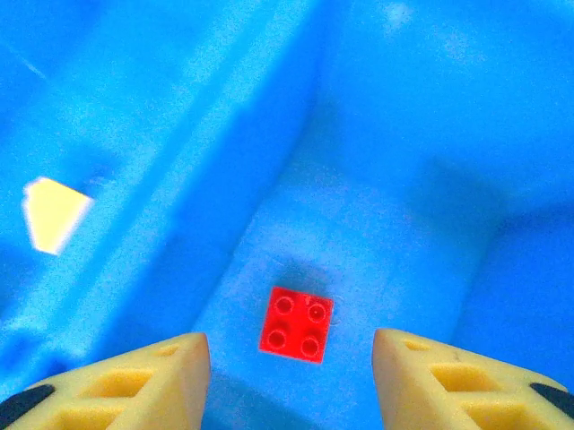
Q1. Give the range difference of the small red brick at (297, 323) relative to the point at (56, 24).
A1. approximately -2.7 cm

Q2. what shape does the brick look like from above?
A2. It looks roughly square from above.

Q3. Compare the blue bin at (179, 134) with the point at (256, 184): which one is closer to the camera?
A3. the blue bin at (179, 134)

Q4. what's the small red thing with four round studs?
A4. It's a toy building brick, like a Lego or Duplo.

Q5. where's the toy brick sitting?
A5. in the blue bin

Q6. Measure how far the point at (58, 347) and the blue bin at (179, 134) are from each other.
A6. approximately 5.9 cm

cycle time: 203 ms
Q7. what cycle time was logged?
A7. The logged cycle time is 203 ms.

